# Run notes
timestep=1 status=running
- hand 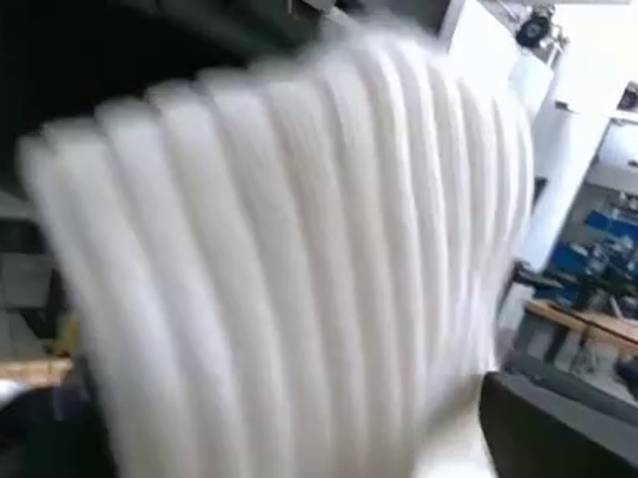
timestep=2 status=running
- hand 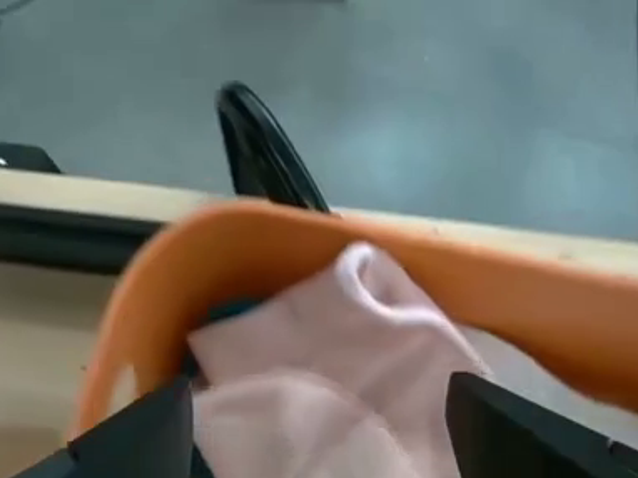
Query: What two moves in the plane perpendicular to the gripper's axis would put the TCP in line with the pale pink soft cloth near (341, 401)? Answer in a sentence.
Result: Before approaching the pale pink soft cloth near (341, 401), the arm must first move 0.6 cm right and 2.1 cm down.
